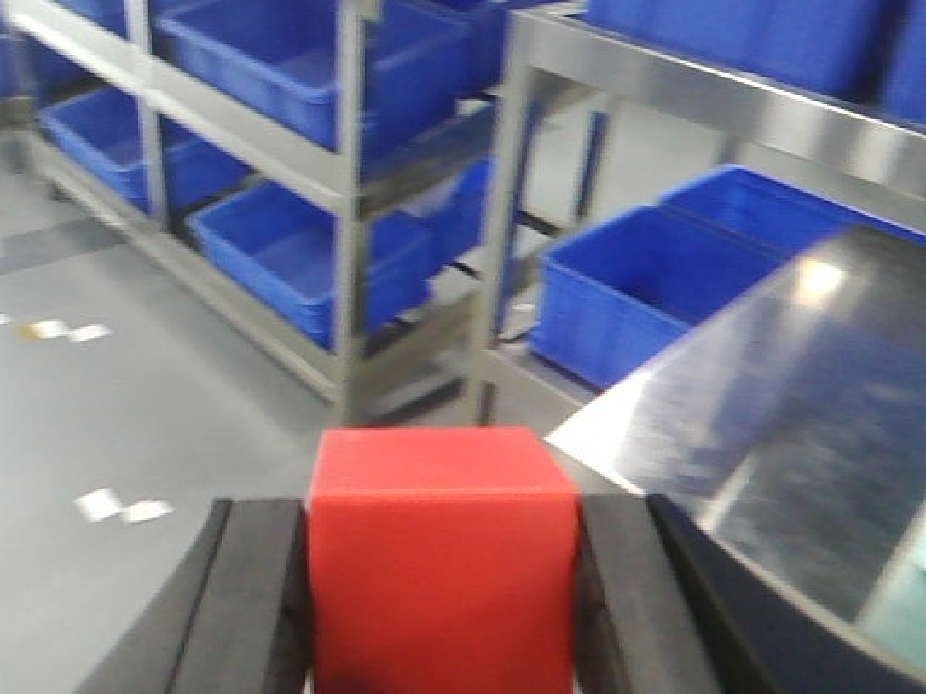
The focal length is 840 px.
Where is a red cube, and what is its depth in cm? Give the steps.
Location: (444, 531)
Endpoints: (313, 589), (572, 585)
Apparent size = sqrt((572 - 313)^2 + (589 - 585)^2) = 259 px
True size ≈ 3.2 cm
Distance = focal length * true size / apparent size = 840 * 3.2 / 259 = 10.4 cm
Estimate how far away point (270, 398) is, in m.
1.73
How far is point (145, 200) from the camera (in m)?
1.95
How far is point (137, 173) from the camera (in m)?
1.91
